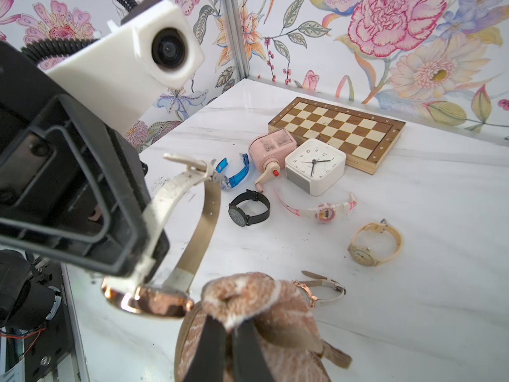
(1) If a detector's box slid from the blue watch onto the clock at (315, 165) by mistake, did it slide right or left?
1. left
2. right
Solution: 2.
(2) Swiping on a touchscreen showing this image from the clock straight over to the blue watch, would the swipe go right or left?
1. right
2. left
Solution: 2.
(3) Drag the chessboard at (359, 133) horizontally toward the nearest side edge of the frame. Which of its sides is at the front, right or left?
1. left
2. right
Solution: 2.
